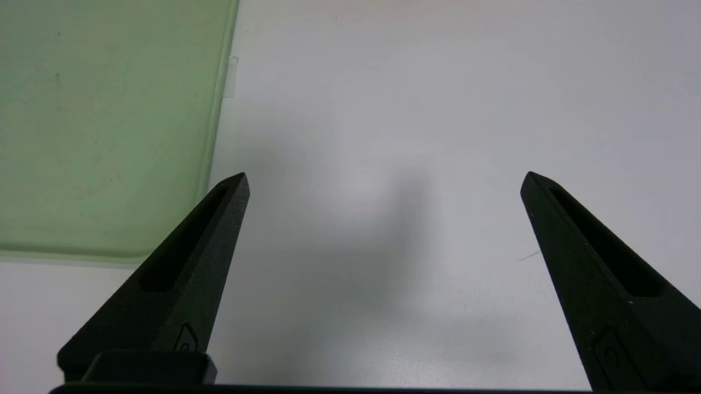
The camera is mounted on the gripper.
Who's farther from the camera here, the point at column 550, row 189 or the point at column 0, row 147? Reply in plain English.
The point at column 0, row 147 lies farther out.
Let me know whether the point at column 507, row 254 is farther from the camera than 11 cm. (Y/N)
Y.
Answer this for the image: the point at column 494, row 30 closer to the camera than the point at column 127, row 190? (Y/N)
N.
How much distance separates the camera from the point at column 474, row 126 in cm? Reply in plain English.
It's about 23.5 cm away.
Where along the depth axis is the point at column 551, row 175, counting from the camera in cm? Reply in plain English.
Estimated at 22.8 cm.
